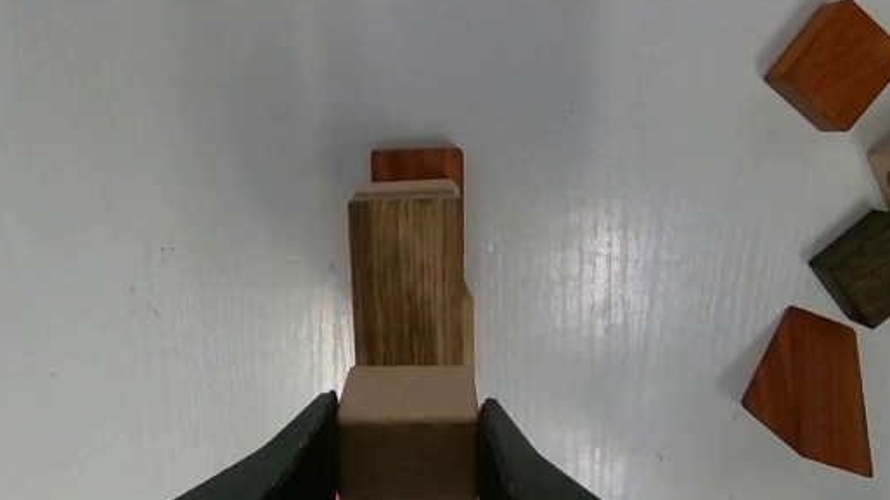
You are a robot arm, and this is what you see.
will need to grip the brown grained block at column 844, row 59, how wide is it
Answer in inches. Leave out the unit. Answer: 1.3
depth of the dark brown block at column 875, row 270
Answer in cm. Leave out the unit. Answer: 23.2
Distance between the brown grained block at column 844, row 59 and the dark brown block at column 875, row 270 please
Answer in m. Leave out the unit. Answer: 0.072
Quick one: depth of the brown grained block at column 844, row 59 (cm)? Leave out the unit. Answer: 21.2
